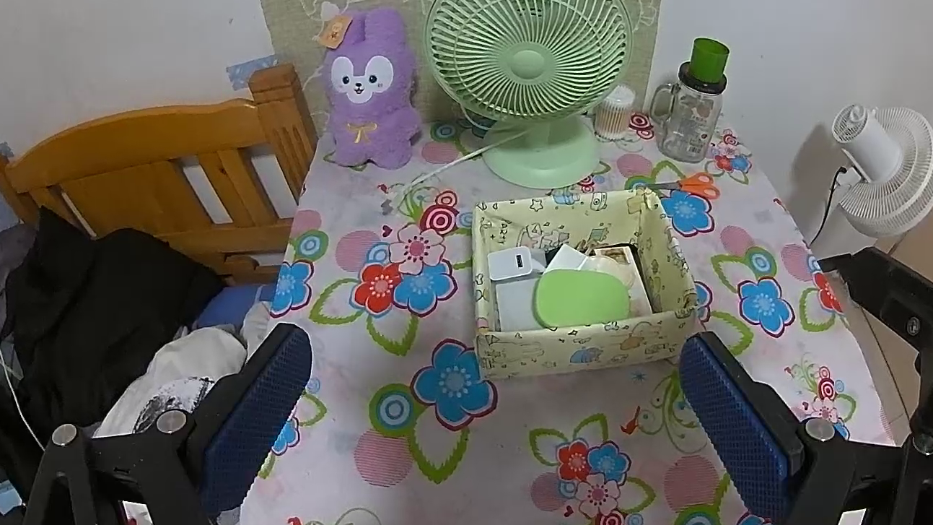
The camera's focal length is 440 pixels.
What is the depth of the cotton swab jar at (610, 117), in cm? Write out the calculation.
Physical size ≈ 8.8 cm
Edges: (603, 138), (622, 85)
Size in pixels = √((622 − 603)² + (138 − 85)²) = 56 px
Depth = focal length × physical size ÷ size in pixels = 440 × 8.8 ÷ 56 = 69.1 cm
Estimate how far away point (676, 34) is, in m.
0.64
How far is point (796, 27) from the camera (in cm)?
62.5
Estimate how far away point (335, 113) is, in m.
0.60
